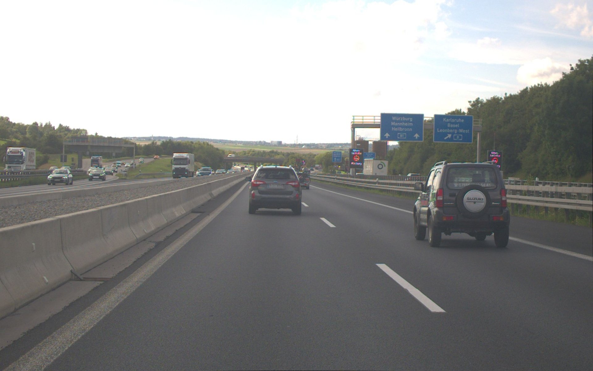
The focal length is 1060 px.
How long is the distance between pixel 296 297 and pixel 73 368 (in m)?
4.89

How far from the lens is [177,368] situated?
8213 millimetres

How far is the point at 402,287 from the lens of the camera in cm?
1399

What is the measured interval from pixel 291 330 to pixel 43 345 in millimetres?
2376

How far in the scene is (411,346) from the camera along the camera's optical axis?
9377 millimetres

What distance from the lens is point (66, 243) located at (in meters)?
14.6

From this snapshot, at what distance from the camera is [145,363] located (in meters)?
8.45

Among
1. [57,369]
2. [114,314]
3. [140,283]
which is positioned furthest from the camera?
[140,283]

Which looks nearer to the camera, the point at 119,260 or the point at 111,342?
the point at 111,342

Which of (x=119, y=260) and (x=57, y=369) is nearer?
(x=57, y=369)

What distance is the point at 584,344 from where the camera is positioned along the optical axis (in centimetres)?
958

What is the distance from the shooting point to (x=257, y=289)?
45.0ft

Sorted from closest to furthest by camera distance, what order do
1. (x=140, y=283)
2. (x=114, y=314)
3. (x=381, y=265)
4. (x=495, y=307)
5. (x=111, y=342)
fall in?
(x=111, y=342) → (x=114, y=314) → (x=495, y=307) → (x=140, y=283) → (x=381, y=265)

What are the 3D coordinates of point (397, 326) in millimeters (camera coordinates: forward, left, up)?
(10507, -1019, -1426)

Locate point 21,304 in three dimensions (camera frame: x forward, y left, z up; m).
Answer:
(11.25, 2.90, -1.29)

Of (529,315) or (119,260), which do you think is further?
(119,260)

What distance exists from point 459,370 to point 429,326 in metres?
2.17

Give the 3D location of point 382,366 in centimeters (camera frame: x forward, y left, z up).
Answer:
(844, -70, -146)

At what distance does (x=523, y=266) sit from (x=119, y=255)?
268 inches

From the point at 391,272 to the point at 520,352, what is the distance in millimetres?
7112

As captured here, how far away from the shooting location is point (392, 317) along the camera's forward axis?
11216 millimetres

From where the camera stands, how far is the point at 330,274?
51.6 ft

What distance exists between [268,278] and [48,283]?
360 centimetres
